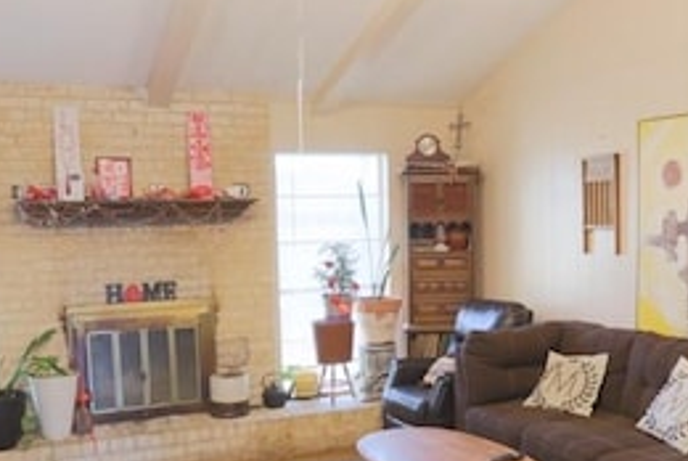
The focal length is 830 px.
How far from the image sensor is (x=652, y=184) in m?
4.55

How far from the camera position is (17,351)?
538cm

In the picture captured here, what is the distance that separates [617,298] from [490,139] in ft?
5.80

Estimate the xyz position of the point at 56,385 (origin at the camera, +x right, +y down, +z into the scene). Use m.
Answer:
(-1.67, 0.91, 4.91)

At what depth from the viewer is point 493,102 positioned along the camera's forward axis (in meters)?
6.10

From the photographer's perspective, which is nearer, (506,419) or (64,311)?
(506,419)

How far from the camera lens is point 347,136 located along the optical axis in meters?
6.24

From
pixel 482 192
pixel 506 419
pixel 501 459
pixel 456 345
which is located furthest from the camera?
pixel 482 192

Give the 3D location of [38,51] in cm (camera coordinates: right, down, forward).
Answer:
(-177, -103, 504)

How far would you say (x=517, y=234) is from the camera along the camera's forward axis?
19.1ft

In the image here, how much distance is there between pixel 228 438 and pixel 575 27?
3340mm

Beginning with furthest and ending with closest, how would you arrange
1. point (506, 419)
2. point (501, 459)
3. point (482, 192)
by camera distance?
point (482, 192) > point (506, 419) > point (501, 459)

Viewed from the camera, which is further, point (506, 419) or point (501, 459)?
point (506, 419)

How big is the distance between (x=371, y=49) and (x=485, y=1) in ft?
2.51

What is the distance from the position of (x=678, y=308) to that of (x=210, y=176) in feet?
10.3

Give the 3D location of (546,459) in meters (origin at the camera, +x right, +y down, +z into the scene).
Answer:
(0.96, 1.08, 3.84)

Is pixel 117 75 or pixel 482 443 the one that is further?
pixel 117 75

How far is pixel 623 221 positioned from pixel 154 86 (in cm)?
301

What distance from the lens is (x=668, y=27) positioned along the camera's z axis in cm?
449

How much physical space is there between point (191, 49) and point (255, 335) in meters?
1.99

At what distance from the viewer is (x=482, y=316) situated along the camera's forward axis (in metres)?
5.48

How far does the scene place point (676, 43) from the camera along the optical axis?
444 cm

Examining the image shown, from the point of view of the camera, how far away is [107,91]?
557 cm
